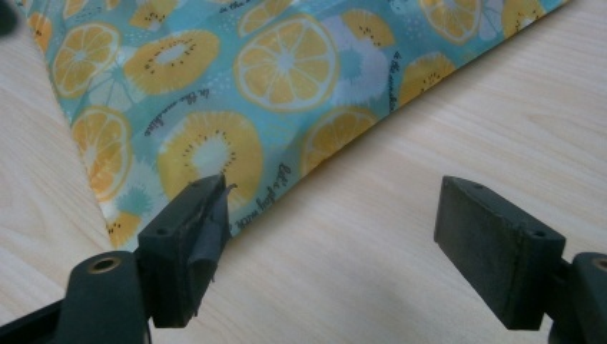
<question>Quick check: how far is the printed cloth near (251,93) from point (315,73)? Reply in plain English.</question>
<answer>Taking depth into account, the printed cloth near (251,93) and point (315,73) are 3 centimeters apart.</answer>
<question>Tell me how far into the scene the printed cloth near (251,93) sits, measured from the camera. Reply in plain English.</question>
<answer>The estimated depth of the printed cloth near (251,93) from the camera is 13 centimeters.</answer>
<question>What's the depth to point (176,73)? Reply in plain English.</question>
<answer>Seen from the camera, point (176,73) lies at a depth of 13 centimeters.</answer>
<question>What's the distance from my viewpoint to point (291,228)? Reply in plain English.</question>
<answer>The distance between the camera and point (291,228) comes out to 14 centimeters.</answer>
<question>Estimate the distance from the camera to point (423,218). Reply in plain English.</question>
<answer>The distance between the lens and point (423,218) is 14 centimeters.</answer>
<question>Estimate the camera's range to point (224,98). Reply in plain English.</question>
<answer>By my estimate, point (224,98) is 13 centimeters from the camera.</answer>
